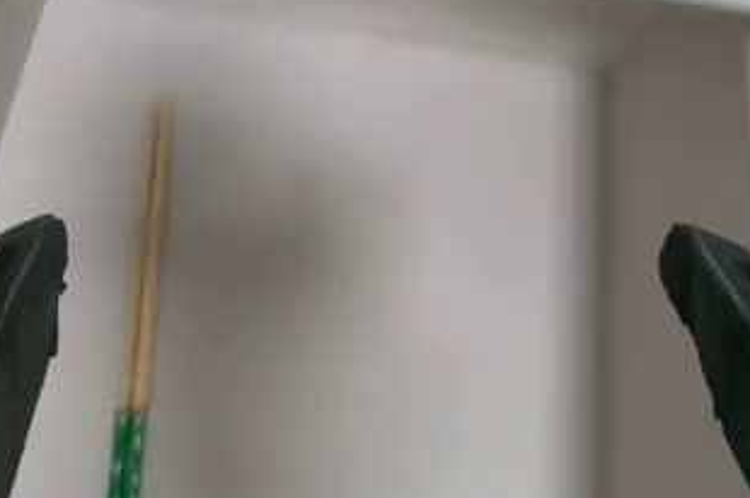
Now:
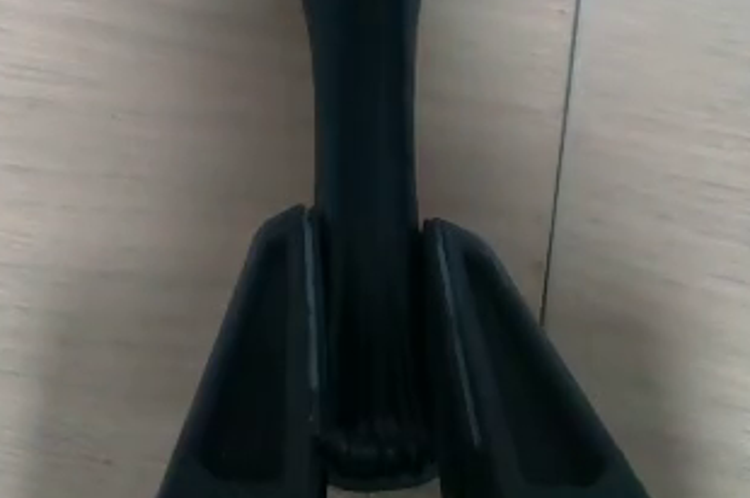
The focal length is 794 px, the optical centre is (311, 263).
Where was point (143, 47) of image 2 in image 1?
out of view
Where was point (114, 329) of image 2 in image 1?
out of view
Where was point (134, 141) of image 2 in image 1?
out of view
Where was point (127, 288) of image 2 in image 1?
out of view
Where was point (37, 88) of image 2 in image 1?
out of view
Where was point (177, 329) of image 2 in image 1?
out of view
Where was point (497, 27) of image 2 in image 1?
out of view
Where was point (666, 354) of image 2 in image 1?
out of view
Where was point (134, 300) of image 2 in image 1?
out of view
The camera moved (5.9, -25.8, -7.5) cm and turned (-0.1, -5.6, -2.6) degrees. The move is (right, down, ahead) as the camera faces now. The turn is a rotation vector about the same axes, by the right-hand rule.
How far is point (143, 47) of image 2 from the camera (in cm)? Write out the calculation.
Same point in image 1: out of view, so can't triangulate
Depth by eye ≈ 16.2 cm
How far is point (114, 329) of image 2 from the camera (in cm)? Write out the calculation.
Same point in image 1: out of view, so can't triangulate
Depth by eye ≈ 15.3 cm
